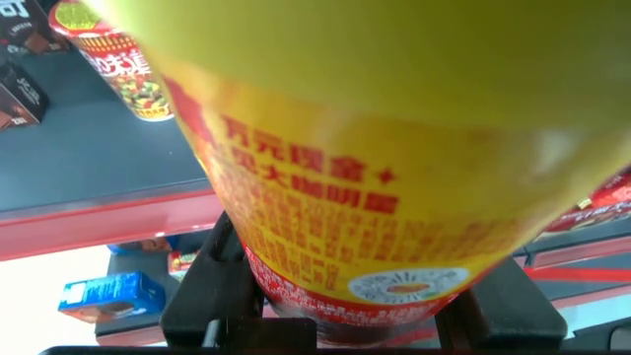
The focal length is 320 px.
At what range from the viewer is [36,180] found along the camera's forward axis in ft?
0.969

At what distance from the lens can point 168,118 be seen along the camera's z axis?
33.3 centimetres

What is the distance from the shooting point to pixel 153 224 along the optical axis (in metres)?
0.292

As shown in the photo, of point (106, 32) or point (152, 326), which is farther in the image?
point (152, 326)

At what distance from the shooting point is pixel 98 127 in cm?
33.0

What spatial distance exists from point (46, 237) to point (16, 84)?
156 millimetres

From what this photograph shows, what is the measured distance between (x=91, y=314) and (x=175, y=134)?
44.4cm

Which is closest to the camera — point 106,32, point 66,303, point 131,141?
point 106,32

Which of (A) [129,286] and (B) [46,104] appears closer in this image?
(B) [46,104]

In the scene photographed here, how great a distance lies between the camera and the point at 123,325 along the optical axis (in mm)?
607

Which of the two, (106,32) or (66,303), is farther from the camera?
(66,303)

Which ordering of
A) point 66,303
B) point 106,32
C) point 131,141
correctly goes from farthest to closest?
point 66,303, point 131,141, point 106,32

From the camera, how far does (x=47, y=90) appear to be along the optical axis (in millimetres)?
365

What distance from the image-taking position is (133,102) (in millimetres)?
307

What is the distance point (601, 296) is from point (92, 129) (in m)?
1.366

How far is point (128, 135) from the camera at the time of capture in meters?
0.322

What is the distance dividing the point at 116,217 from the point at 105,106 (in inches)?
5.48

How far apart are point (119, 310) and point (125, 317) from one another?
0.042 m

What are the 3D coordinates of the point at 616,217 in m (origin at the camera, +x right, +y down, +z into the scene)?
(0.631, 0.072, 0.670)

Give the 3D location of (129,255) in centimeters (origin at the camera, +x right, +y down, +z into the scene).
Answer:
(-37.0, 14.5, 64.1)

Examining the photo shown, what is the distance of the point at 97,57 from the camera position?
259mm

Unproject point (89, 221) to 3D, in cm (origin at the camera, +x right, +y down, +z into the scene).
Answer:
(-20.0, 3.4, 28.3)

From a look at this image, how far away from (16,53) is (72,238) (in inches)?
10.91
